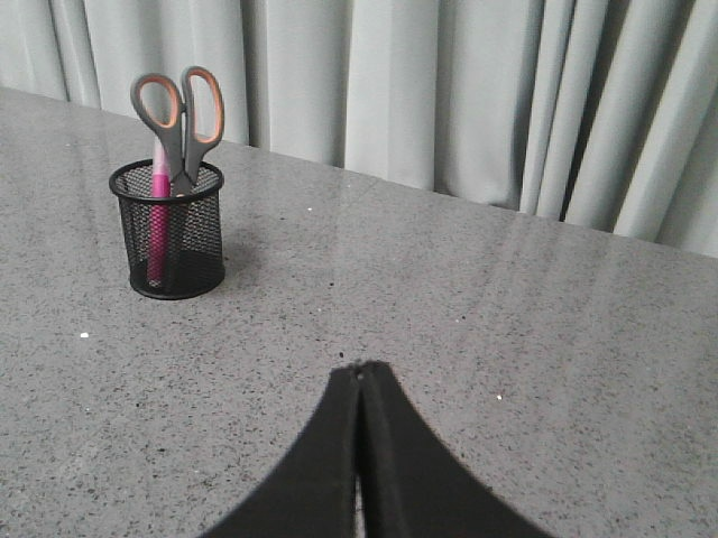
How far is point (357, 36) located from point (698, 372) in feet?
1.673

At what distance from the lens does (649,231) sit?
669 millimetres

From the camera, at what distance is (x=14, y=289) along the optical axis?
46.2 centimetres

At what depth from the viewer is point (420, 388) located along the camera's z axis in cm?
40.2

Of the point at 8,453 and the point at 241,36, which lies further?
the point at 241,36

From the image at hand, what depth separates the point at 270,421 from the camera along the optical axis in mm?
364

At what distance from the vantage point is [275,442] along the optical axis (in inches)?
13.76

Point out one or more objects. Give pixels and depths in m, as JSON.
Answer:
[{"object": "bin", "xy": [168, 229], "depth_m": 0.447}]

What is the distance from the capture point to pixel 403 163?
0.723 metres

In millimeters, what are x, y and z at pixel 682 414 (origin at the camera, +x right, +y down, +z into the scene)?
(232, 114, 402)

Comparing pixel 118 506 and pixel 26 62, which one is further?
pixel 26 62

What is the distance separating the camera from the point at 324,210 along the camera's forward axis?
64.0 cm

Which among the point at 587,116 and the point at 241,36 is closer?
the point at 587,116

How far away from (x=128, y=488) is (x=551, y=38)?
584 mm

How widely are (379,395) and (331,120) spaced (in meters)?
0.686

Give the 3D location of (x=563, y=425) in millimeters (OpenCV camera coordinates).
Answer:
(139, 116, 383)

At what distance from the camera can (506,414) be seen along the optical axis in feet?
1.272

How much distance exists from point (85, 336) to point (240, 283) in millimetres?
132
